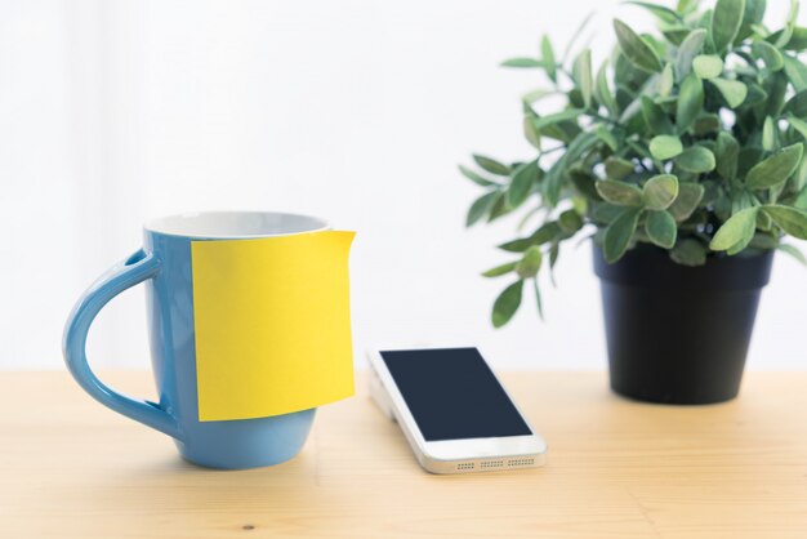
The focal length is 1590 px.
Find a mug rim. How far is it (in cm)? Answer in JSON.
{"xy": [188, 215], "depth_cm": 72.0}
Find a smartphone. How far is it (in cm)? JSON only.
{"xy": [454, 410], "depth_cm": 73.0}
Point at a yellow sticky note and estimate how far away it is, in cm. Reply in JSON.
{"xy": [271, 324], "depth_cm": 66.8}
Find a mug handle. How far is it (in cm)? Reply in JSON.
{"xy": [79, 342], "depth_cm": 66.2}
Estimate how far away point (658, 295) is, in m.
0.781
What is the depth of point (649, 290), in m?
0.782
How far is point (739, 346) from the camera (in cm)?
79.3
